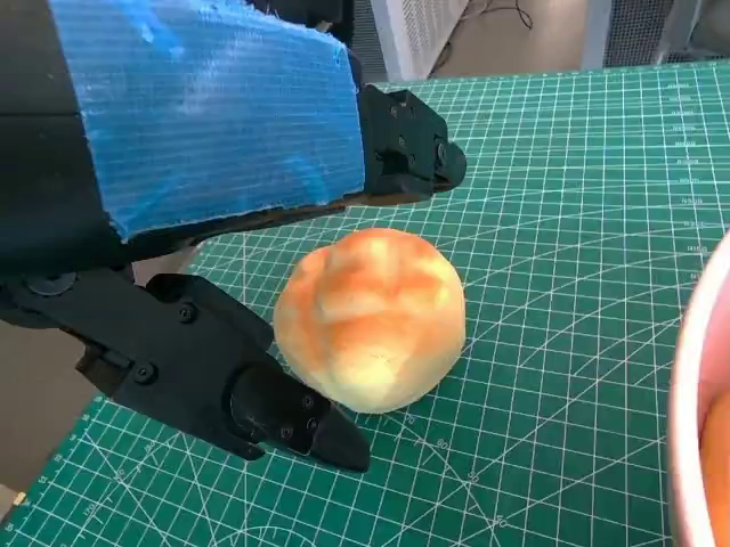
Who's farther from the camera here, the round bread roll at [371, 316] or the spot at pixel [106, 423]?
the spot at pixel [106, 423]
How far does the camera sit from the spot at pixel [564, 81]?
30.0 cm
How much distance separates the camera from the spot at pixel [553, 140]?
26.4 cm
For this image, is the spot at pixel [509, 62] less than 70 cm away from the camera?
no
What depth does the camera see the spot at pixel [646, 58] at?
113.2 cm
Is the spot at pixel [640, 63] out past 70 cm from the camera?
yes
